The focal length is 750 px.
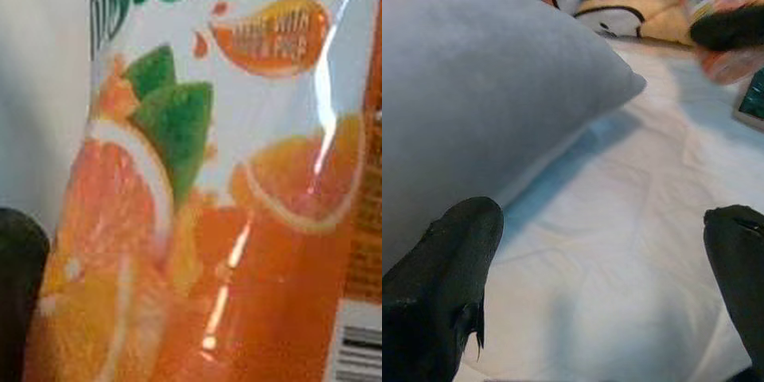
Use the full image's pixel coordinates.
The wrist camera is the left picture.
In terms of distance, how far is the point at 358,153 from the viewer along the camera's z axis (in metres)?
0.07

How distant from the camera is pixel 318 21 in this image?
0.07 metres

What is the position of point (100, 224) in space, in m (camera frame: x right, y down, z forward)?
(-0.009, 0.003, 0.075)

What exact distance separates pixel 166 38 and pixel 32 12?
0.18 m

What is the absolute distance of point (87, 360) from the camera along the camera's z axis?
0.231 ft

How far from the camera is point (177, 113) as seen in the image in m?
0.07

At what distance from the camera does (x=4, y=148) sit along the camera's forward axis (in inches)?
8.77

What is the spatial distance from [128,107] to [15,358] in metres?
0.03

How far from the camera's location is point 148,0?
0.08m

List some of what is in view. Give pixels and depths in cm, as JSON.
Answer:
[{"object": "bottle", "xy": [283, 176], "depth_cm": 6.7}]

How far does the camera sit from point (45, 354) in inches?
2.96

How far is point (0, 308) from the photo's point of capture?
78mm

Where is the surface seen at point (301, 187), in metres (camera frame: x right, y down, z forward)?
(0.010, 0.000, 0.067)
